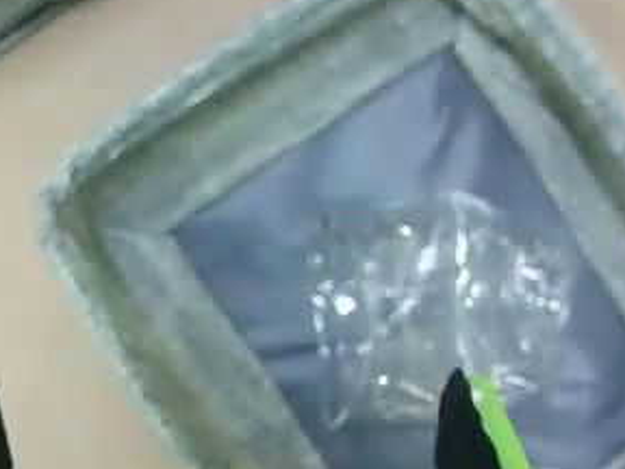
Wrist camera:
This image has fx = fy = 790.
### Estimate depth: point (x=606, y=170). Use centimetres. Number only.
34.4

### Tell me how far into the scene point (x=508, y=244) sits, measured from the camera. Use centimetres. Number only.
36.6

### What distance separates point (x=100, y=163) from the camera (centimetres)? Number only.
31.3

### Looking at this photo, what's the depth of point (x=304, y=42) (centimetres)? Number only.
35.2

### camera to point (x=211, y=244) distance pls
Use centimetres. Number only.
36.9

